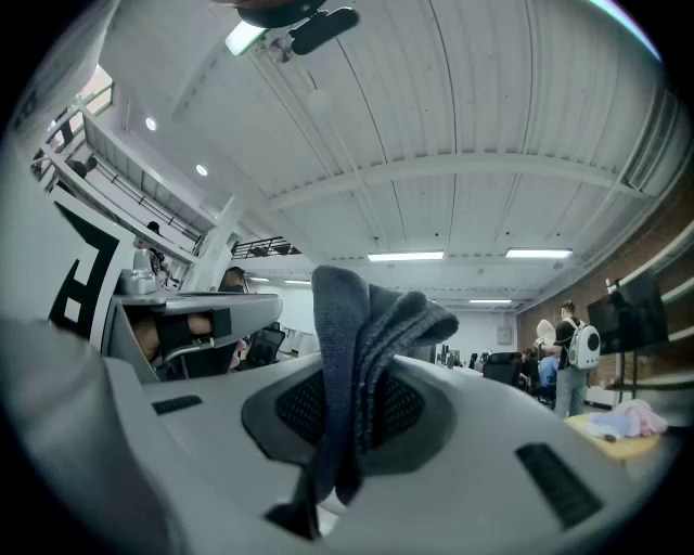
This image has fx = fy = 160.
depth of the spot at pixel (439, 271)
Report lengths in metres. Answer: I'd say 3.541 metres.
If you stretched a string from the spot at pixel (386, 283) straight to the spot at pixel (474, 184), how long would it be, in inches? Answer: I get 144.7 inches.
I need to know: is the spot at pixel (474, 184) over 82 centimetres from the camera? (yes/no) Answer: yes
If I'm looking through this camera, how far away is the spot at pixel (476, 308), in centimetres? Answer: Close to 479.9 centimetres.
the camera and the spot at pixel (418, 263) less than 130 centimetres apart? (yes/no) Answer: no
